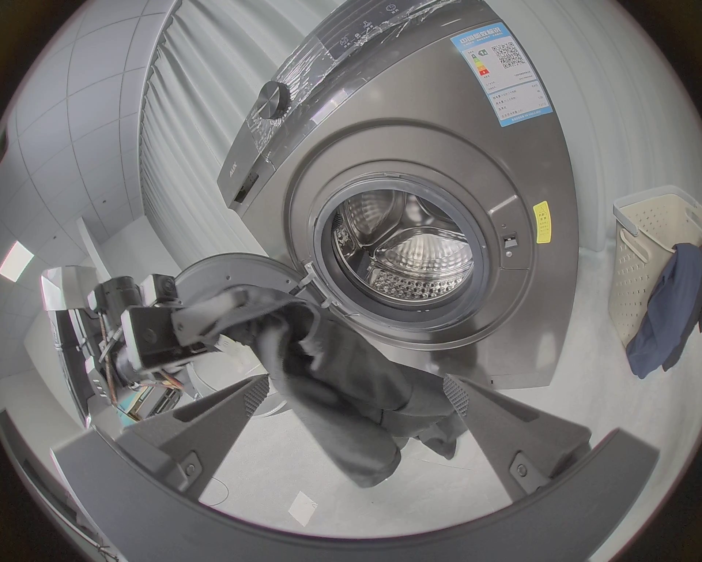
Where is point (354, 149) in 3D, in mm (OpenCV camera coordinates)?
(4, -183, 232)

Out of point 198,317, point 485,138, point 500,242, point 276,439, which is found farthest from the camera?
point 276,439

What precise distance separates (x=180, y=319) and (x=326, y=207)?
10.33 inches

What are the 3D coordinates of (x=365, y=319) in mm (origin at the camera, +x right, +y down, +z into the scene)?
(34, 99, 481)

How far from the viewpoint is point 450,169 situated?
197 millimetres

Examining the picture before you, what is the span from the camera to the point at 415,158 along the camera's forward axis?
0.685 ft

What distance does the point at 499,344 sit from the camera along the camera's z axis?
315 mm

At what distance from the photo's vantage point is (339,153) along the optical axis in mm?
245

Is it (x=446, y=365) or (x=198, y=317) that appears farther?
(x=446, y=365)

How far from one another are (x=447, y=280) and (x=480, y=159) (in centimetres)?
45.1

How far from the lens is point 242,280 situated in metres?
0.38

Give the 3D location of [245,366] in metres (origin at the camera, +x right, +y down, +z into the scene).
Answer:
(-0.265, 0.213, 0.410)

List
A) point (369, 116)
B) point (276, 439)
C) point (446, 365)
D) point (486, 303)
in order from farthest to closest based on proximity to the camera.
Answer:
point (276, 439) → point (446, 365) → point (486, 303) → point (369, 116)

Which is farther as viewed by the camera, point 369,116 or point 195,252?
point 195,252

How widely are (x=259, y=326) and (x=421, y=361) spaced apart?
1.533 ft

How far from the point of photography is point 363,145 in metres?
0.22

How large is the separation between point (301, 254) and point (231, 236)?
1370 millimetres

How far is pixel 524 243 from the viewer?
0.20 metres

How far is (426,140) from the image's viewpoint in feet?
0.61

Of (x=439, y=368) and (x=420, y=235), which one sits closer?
(x=439, y=368)

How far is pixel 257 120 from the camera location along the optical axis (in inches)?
9.49

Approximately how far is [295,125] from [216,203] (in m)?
1.48

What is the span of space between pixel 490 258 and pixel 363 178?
0.22 m
